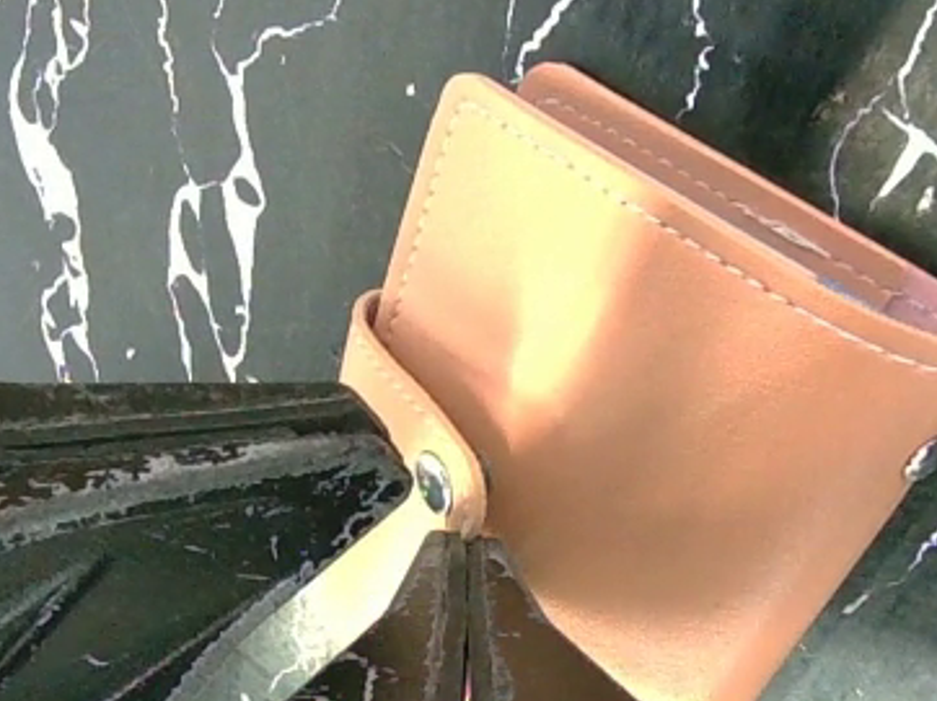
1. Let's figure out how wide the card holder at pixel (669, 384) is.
7.6 centimeters
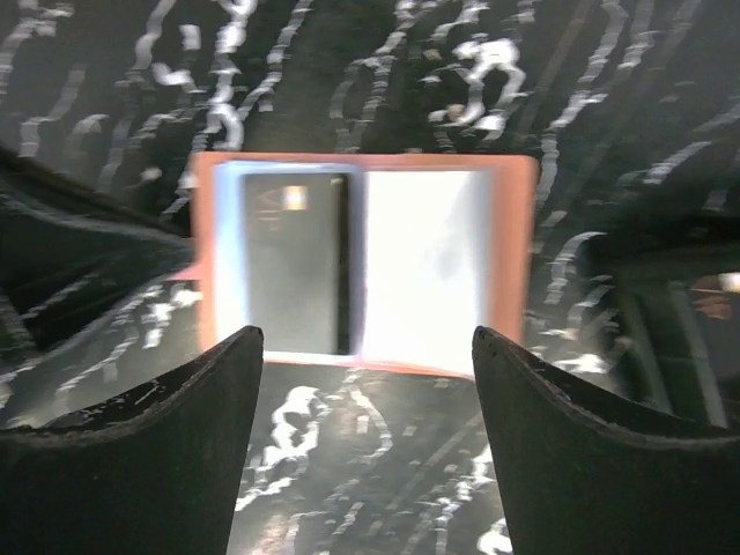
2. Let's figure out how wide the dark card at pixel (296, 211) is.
4.8 centimeters
